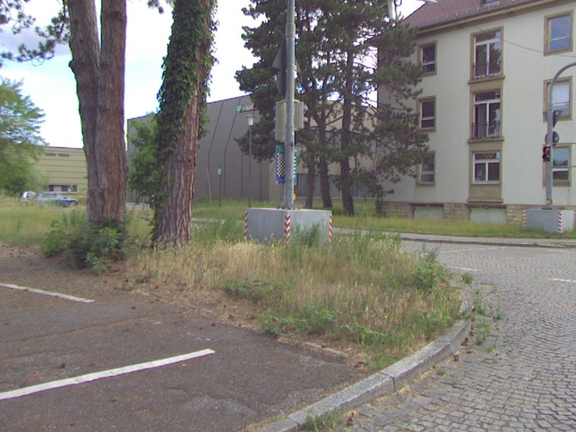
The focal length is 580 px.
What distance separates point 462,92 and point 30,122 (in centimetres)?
2746

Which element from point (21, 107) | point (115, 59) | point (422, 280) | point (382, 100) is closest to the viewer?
point (422, 280)

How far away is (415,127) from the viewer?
3847cm

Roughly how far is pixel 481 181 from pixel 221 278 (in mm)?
29852

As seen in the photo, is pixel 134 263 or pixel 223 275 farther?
pixel 134 263

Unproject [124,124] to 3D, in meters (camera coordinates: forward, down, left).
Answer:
(10.54, -1.63, 3.03)

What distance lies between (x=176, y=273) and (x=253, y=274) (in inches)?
45.1

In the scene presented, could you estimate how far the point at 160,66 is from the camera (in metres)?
10.0

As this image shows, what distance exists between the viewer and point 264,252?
10.9 metres

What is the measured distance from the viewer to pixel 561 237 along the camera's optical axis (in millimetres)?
21361

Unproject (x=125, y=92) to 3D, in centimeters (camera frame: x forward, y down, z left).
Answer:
(1034, -216, 296)

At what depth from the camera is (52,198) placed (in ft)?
73.5

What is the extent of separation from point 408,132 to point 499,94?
754cm

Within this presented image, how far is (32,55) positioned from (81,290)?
9786 millimetres

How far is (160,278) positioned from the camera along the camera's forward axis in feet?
27.1

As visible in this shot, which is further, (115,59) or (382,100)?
(382,100)

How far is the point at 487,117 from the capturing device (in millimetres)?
35098

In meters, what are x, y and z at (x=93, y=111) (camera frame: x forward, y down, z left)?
(10.50, -1.86, 3.59)

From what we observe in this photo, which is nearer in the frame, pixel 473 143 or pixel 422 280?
pixel 422 280

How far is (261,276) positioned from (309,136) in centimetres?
2631

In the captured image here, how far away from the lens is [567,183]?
103 ft

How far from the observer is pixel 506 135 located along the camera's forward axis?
33935 millimetres

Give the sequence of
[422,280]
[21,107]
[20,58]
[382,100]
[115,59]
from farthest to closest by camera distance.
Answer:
[382,100], [21,107], [20,58], [115,59], [422,280]
